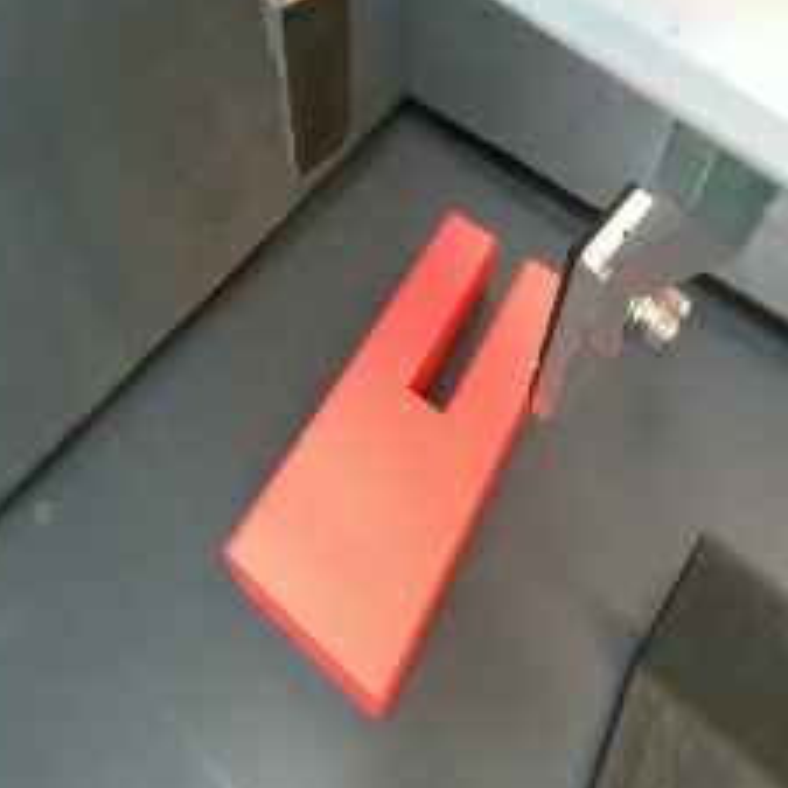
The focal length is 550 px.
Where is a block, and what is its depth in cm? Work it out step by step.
Pixel: (362, 527)
Edge pixels: (315, 416), (484, 500)
Size in pixels = √((484 − 315)² + (500 − 416)²) = 189 px
Actual size ≈ 6.5 cm
Distance = focal length × actual size / size in pixels = 550 × 6.5 / 189 = 18.9 cm
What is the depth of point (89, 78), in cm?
21.9
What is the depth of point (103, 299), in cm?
22.3
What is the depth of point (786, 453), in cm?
22.8
